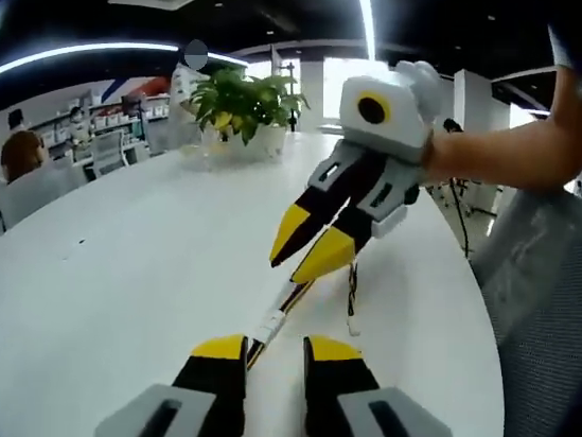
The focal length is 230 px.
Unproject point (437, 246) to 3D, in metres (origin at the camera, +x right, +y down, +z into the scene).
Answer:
(0.220, 0.038, 0.282)

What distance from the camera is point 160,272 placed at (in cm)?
22.2

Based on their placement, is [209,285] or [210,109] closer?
[209,285]

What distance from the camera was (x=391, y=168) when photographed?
17.0cm

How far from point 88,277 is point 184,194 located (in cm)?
28.7

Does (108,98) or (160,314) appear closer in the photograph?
(160,314)

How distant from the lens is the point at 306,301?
19.6 cm

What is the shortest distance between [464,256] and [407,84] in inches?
10.55

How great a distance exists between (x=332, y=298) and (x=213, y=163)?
2.042ft

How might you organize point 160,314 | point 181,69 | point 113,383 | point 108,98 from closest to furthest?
point 113,383 < point 160,314 < point 181,69 < point 108,98

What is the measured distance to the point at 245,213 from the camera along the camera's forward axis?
14.22 inches

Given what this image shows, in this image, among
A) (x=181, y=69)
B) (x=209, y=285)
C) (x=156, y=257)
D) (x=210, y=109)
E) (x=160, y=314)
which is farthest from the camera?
(x=181, y=69)

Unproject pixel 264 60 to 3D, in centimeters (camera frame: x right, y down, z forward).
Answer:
(-63.8, -428.4, 494.4)

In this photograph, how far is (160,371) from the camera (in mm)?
117

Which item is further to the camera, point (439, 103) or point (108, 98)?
point (108, 98)

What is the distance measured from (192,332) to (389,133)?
0.223 meters

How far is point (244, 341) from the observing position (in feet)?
0.308

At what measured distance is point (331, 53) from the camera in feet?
14.718

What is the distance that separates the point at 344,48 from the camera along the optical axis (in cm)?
430.3

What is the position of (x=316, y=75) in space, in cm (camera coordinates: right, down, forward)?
(69.7, -365.8, 487.6)

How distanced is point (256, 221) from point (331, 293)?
17.5cm

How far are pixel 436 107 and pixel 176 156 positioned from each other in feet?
3.440

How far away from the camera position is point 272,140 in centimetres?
67.6
